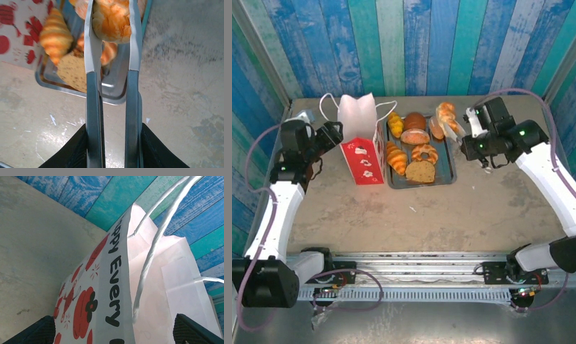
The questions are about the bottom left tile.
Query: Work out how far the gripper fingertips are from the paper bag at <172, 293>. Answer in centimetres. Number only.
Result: 14.3
